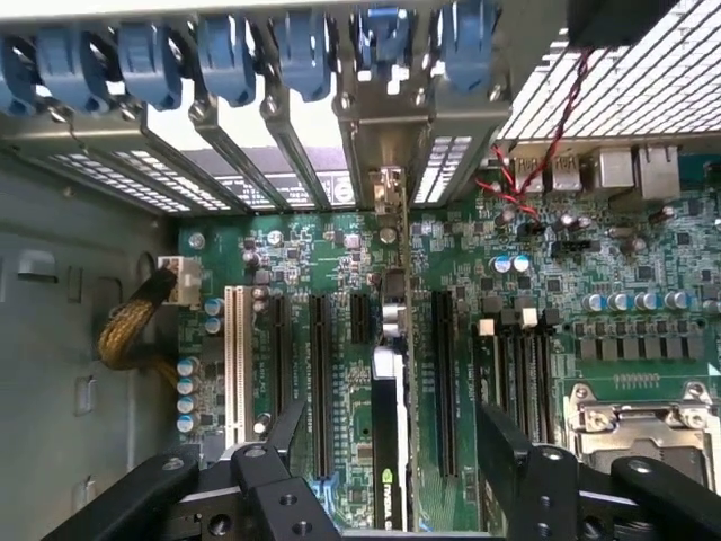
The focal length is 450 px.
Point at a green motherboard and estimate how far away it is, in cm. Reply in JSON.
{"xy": [294, 259], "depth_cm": 22.8}
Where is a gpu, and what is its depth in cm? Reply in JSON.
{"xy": [389, 418], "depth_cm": 15.4}
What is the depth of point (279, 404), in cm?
21.9
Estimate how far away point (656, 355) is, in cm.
21.2
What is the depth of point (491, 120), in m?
0.12
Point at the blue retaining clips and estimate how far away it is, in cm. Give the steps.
Position in the image: (305, 51)
Opposite edges: (279, 58), (326, 53)
Size in pixels = sqrt((326 - 279)^2 + (58 - 53)^2) = 47 px
Actual size: about 1.1 cm
Depth = focal length * actual size / size in pixels = 450 * 1.1 / 47 = 10.5 cm
